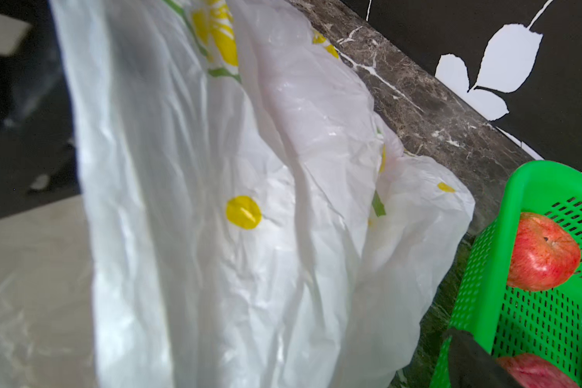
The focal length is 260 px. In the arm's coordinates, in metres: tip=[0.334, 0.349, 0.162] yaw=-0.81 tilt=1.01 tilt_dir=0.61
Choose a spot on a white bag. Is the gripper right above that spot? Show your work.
White bag: at (263, 222)
Where the gripper would land: (295, 354)
Offset right in the image ≈ -0.034 m
Offset up in the image ≈ 0.040 m
Image right, in the arm's axes = (cos(yaw), sin(yaw)) = (cos(-0.81), sin(-0.81)) = (0.689, -0.724)
Image up, in the arm's axes = (-sin(yaw), cos(yaw)) = (0.724, 0.689)
Move = offset right * image right + offset up * image up = -0.034 * (0.689, -0.724) + 0.040 * (0.724, 0.689) = (0.006, 0.052) m
Target = tip + move = (0.334, 0.349) + (0.006, 0.052) = (0.340, 0.401) m
Distance to move = sqrt(0.006^2 + 0.052^2) = 0.052 m
Lined up (within 0.02 m)? 0.052 >= 0.02, so no
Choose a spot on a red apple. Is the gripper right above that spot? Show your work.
Red apple: at (541, 378)
Where the gripper would land: (295, 354)
Offset right in the image ≈ 0.170 m
Offset up in the image ≈ -0.013 m
Image right, in the arm's axes = (cos(yaw), sin(yaw)) = (cos(-0.81), sin(-0.81)) = (0.689, -0.724)
Image up, in the arm's axes = (-sin(yaw), cos(yaw)) = (0.724, 0.689)
Move = offset right * image right + offset up * image up = 0.170 * (0.689, -0.724) + (-0.013) * (0.724, 0.689) = (0.108, -0.132) m
Target = tip + move = (0.334, 0.349) + (0.108, -0.132) = (0.442, 0.217) m
Distance to move = sqrt(0.108^2 + (-0.132)^2) = 0.171 m
Lined up (within 0.02 m)? 0.171 >= 0.02, so no
